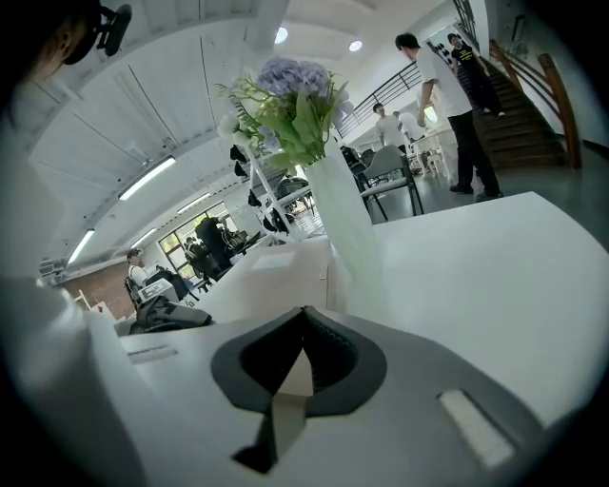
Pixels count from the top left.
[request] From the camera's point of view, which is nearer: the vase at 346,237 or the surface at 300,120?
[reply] The surface at 300,120.
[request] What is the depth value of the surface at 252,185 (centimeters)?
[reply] 177.8 centimeters.
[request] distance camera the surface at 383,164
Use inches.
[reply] 47.8 inches.
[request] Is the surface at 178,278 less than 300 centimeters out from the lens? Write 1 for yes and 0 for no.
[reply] 1
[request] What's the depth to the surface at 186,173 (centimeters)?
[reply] 268.9 centimeters.
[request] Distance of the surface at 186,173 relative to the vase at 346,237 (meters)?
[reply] 4.080 meters.
